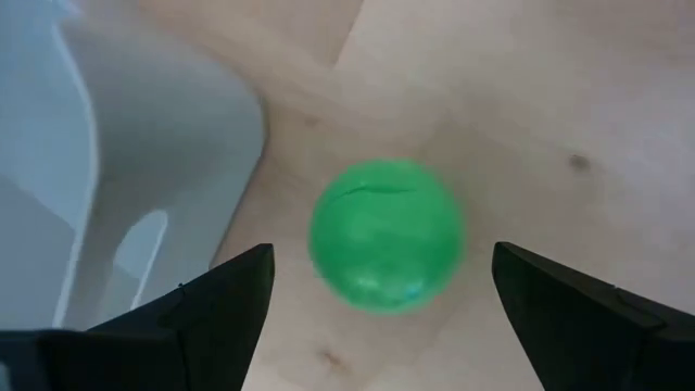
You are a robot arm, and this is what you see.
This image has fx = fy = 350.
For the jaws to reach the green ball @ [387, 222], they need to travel 0.0 inches right, 0.5 inches up and 0.1 inches back.
